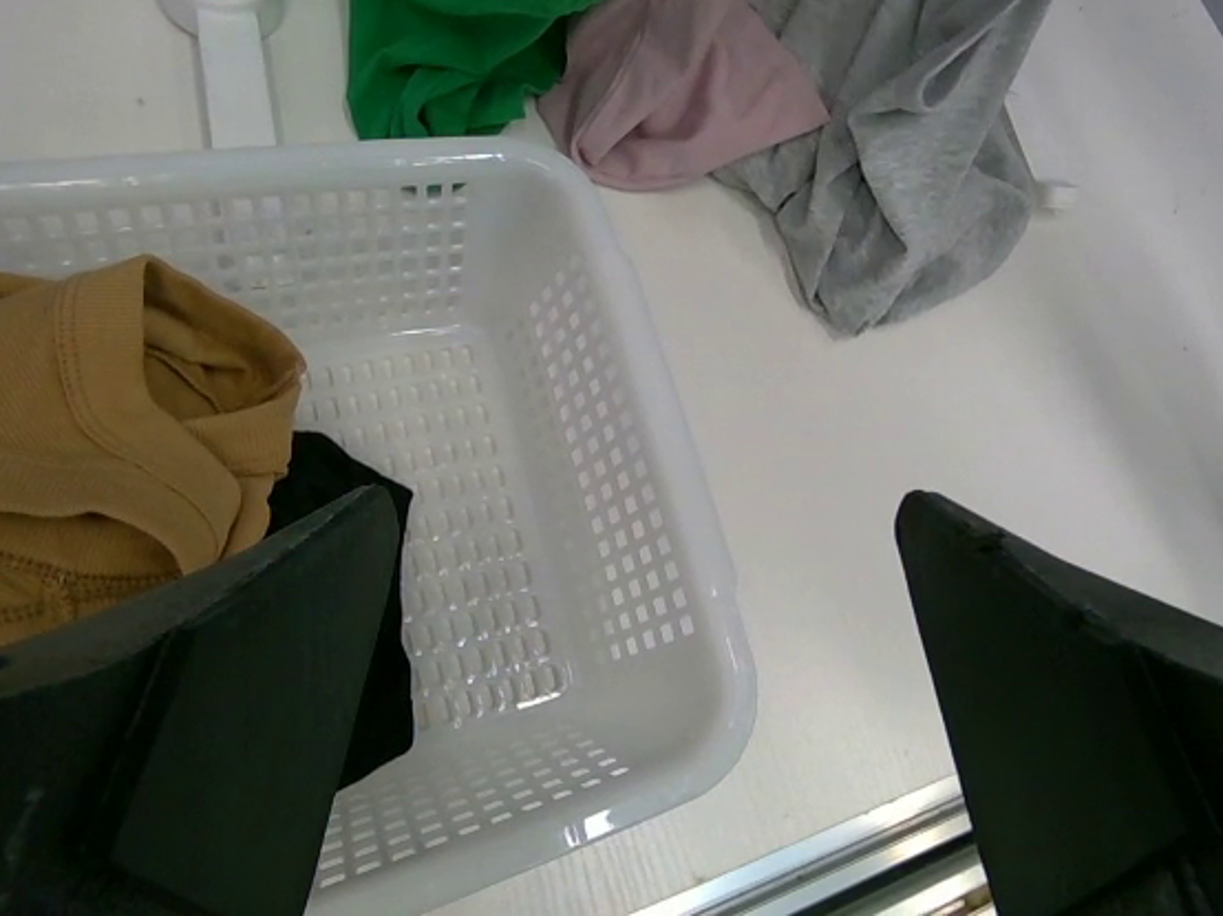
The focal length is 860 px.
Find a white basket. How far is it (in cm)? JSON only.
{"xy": [447, 277], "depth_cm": 39.7}
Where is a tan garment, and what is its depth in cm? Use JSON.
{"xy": [126, 402], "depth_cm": 26.1}
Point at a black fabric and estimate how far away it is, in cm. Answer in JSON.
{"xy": [323, 473], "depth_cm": 34.2}
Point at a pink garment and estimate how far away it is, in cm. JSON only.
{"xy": [676, 87], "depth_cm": 44.9}
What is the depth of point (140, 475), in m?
0.250
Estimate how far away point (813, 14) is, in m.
0.440
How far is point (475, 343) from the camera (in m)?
0.427
